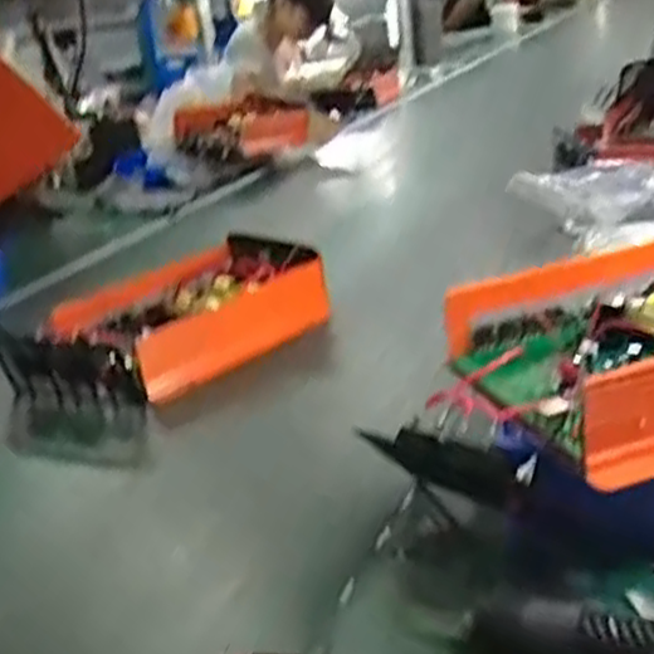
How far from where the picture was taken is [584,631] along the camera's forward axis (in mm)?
519

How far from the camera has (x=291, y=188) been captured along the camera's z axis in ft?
5.852

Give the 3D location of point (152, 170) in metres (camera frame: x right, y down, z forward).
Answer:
(-0.344, -0.309, 1.747)

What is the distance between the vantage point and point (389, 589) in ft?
1.944

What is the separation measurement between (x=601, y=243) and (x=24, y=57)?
4.379 feet

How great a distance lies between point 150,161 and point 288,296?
0.793 metres

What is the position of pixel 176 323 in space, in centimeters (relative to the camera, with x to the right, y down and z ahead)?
(-17.8, -0.4, 104.7)

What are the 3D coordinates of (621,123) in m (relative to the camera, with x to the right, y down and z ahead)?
(0.439, -0.303, 1.346)

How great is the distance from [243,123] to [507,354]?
1224mm

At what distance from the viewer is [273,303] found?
1.072 metres

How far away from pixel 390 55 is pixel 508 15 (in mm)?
330

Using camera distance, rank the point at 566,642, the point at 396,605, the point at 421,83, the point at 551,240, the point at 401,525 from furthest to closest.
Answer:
the point at 421,83
the point at 551,240
the point at 401,525
the point at 396,605
the point at 566,642

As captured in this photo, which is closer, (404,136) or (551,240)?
(551,240)

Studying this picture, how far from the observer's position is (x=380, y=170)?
2639mm

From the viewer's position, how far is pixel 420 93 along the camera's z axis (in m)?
2.419

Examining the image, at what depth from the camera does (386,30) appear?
242.8 cm

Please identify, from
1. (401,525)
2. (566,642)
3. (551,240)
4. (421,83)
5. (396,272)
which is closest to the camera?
(566,642)

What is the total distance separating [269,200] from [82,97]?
458 millimetres

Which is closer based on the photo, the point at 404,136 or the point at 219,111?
the point at 219,111

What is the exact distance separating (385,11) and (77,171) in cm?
100.6

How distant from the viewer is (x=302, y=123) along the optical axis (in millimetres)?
1845

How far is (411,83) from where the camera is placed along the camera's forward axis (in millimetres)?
2392

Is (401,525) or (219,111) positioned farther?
(219,111)
